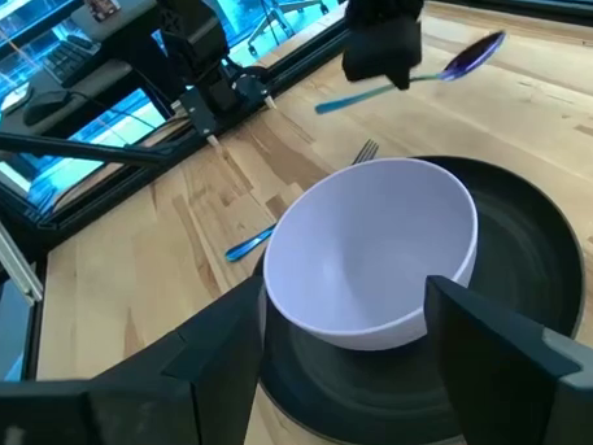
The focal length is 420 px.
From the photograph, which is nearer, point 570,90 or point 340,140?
point 570,90

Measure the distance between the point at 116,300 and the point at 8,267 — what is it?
0.20 m

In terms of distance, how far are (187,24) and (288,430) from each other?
1.647ft

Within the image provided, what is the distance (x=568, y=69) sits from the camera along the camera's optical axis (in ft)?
1.44

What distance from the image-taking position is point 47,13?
3.17m

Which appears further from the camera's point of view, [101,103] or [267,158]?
[101,103]

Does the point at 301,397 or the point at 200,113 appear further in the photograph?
the point at 200,113

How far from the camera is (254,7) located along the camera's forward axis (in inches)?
127.48

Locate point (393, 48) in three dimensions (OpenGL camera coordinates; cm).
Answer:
(8.2, 14.6, -35.2)

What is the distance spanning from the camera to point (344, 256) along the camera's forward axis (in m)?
0.36

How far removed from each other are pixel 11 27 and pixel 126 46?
113.48 inches

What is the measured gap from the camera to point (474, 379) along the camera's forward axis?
7.9 cm

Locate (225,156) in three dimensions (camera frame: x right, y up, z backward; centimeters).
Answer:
(-10.6, 9.9, -63.8)

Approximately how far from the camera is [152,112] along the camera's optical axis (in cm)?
106.3

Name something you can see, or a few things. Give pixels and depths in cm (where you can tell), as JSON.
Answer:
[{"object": "spoon", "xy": [472, 60]}, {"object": "bowl", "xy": [367, 267], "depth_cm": 35.4}]

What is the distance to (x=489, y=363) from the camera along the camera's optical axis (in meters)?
0.07

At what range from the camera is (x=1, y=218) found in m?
0.63

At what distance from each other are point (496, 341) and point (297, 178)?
0.46 m
